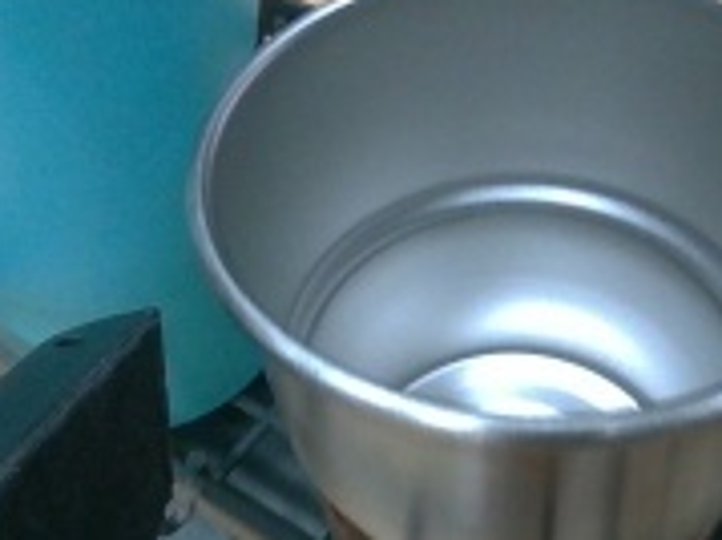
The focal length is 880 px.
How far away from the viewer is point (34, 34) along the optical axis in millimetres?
101

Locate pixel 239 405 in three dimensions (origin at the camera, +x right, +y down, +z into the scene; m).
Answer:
(-0.024, 0.028, 0.181)

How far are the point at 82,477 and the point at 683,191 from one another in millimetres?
88

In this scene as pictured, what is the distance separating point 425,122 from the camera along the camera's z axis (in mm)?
126

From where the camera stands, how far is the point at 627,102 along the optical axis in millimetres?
131

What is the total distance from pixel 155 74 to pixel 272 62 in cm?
1.5

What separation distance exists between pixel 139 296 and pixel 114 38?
0.047 m

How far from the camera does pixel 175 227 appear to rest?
0.135 meters

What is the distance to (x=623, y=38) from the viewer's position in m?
0.126

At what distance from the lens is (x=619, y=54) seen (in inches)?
5.04

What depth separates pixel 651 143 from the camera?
12.6 cm

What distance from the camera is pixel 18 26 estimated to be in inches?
3.91

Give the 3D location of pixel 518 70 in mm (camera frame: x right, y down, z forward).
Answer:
(24, -30, 132)

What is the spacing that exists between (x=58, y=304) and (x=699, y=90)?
0.101 m

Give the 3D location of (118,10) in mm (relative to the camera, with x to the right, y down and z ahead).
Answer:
(-28, -30, 105)

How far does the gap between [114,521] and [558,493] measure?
4.0cm

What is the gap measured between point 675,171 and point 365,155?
44 mm

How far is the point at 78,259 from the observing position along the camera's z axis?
131mm
